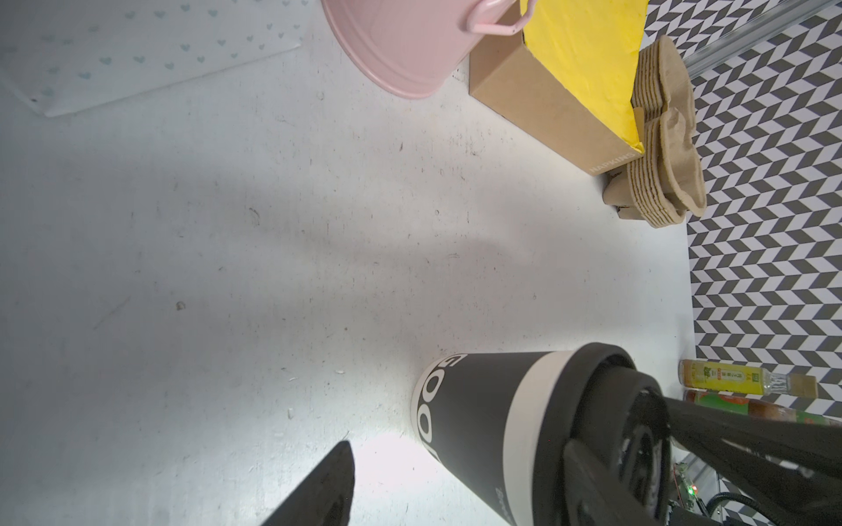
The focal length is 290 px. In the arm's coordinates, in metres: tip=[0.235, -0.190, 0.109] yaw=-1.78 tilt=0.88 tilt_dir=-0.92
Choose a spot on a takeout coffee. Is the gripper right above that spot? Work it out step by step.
Takeout coffee: at (478, 410)
Going straight down, the gripper lands at: (346, 405)
Error right in the image ≈ 0.033 m
Error up in the image ≈ 0.007 m
Image right, in the arm's axes = (cos(yaw), sin(yaw)) = (cos(-1.78), sin(-1.78)) = (-0.208, -0.978)
Image up, in the arm's axes = (-sin(yaw), cos(yaw)) = (0.978, -0.208)
Move = error right * image right + error up * image up = 0.033 * (-0.208, -0.978) + 0.007 * (0.978, -0.208) = (0.000, -0.034) m
Target = tip + move = (0.235, -0.190) + (0.000, -0.034) = (0.235, -0.224) m
Length of the move = sqrt(0.000^2 + (-0.034)^2) = 0.034 m
Lined up (within 0.02 m)? 0.034 >= 0.02, so no
